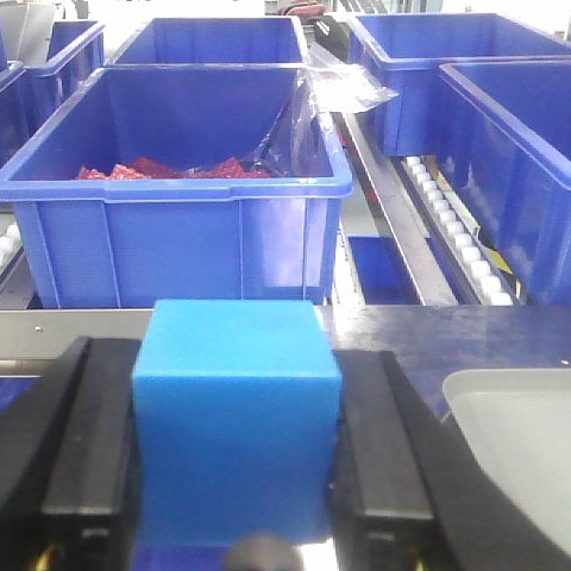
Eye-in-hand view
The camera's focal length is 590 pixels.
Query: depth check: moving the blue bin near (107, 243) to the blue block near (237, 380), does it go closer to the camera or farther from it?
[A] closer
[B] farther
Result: A
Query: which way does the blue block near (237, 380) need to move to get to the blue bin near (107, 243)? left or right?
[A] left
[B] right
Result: A
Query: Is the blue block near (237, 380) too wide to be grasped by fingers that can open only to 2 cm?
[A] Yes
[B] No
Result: A
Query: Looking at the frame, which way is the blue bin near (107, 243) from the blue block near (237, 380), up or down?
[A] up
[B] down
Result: A
